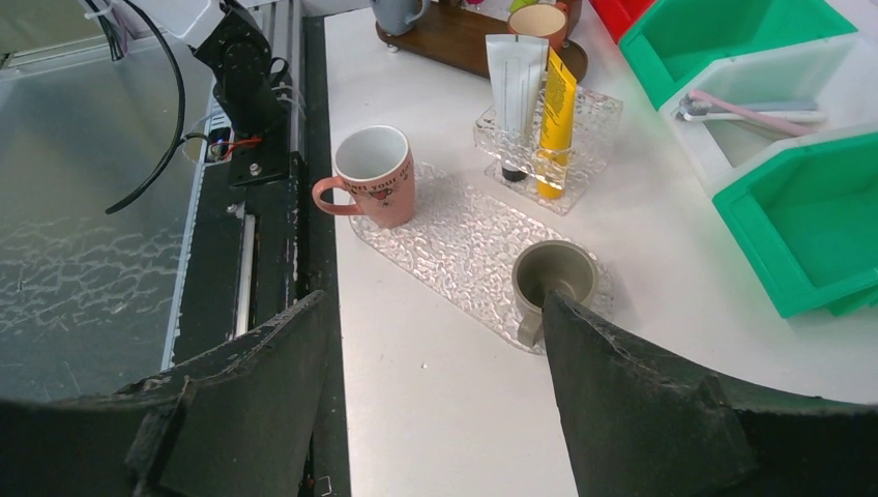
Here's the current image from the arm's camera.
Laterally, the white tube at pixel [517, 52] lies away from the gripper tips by 62mm right.
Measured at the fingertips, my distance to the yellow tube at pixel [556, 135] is 274mm.
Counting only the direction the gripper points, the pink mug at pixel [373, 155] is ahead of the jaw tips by 254mm.
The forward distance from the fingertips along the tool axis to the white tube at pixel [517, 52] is 263mm.
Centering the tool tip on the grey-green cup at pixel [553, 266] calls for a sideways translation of 96mm right.
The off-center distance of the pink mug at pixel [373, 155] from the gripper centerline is 63mm left.
